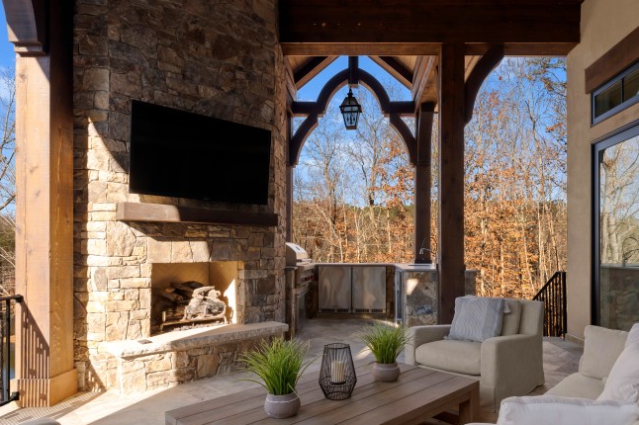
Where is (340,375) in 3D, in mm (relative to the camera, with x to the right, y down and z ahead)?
(119, 872, 2277)

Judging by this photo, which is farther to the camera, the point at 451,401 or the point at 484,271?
the point at 484,271

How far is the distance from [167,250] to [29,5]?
6.92 feet

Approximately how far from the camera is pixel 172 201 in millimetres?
4265

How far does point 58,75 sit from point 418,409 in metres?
3.75

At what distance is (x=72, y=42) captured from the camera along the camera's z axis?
13.3 feet

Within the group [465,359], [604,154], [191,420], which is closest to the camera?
[191,420]

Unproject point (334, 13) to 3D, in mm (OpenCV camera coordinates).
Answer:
(208, -2307, 5412)

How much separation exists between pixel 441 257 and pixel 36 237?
388 centimetres

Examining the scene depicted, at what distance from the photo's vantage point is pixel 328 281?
24.4 feet

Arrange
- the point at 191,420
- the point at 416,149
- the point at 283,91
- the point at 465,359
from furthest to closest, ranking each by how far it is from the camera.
1. the point at 416,149
2. the point at 283,91
3. the point at 465,359
4. the point at 191,420

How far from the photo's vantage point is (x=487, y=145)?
9.98m

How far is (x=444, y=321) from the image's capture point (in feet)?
16.2

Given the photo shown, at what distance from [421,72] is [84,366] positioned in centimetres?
566

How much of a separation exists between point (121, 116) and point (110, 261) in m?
1.25

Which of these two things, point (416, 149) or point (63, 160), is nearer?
point (63, 160)

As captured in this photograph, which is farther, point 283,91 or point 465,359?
point 283,91

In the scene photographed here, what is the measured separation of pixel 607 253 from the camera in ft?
14.8

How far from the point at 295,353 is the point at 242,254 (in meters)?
2.55

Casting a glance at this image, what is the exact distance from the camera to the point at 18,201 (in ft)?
12.1

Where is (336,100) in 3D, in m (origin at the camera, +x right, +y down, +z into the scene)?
(0.49, -2.78, 11.45)

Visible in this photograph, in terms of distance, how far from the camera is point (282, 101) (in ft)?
18.8

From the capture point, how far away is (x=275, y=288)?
4.90 metres
